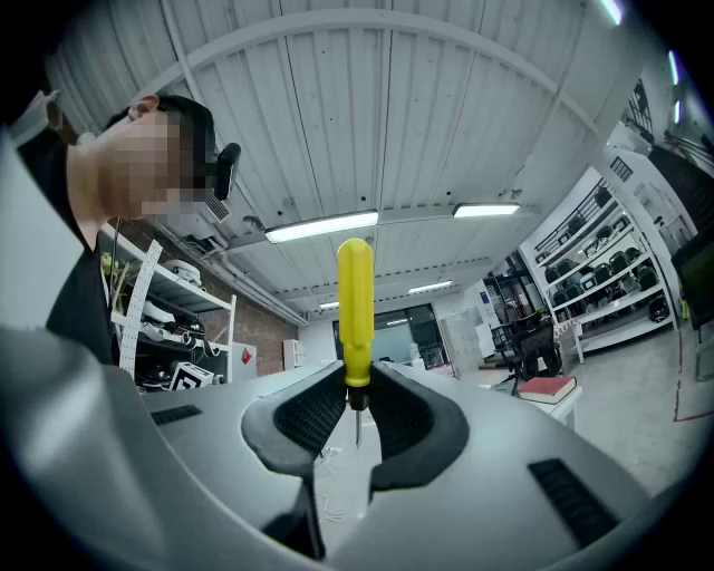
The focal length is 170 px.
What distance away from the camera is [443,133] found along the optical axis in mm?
1274

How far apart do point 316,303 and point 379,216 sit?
131.89 inches

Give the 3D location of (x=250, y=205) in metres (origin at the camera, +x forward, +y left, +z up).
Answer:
(1.615, 1.209, 0.841)

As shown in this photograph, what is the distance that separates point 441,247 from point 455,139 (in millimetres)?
2165

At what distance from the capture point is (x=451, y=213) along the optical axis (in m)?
2.10

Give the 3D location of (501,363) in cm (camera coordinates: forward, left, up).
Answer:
(234.2, -262.8, -151.6)

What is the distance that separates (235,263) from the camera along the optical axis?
254.6cm

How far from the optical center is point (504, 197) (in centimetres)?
211.4

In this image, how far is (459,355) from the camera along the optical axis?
4.38 metres

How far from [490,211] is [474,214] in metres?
0.27

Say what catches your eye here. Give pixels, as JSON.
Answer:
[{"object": "yellow-handled screwdriver", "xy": [354, 299]}]

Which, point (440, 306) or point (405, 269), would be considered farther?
point (440, 306)

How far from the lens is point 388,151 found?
1.44 m

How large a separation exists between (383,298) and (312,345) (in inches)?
106.92

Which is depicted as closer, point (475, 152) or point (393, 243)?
point (475, 152)

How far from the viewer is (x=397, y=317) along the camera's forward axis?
563.3 centimetres

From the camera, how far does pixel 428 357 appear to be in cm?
494.9

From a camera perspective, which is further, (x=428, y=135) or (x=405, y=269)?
(x=405, y=269)
